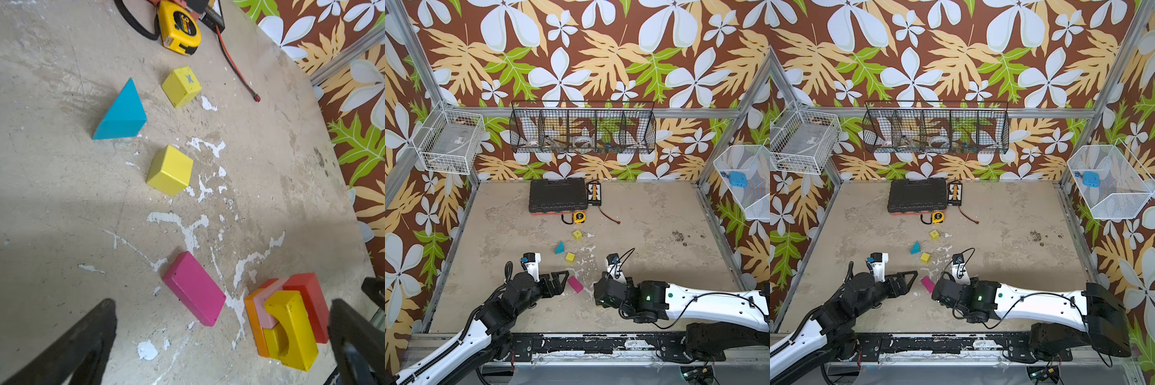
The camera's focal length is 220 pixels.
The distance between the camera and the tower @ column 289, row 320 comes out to 20 cm.
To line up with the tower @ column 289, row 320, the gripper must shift right.
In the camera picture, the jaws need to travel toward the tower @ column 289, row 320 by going down.
